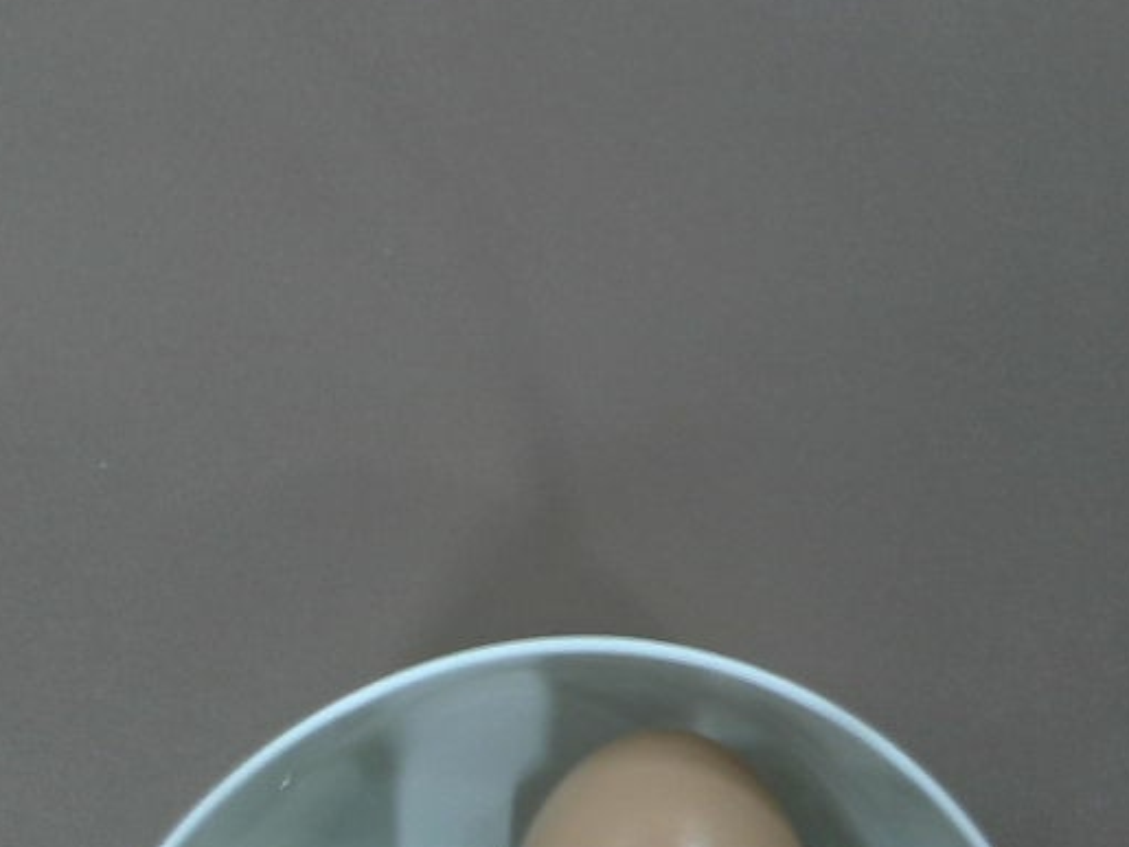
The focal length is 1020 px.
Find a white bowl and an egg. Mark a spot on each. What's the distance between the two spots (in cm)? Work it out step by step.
White bowl: pixel (428, 769), depth ≈ 15.6 cm
Egg: pixel (660, 804), depth ≈ 13.5 cm
Offset in the image plane ≈ 3.4 cm
Depth offset = 15.6 - 13.5 = 2.1 cm
Total distance = sqrt(offset in the image plane^2 + depth offset^2) = sqrt(3.4^2 + 2.1^2) = 4.0 cm
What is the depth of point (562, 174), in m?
0.178
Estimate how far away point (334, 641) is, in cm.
16.9
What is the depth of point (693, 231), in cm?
17.9
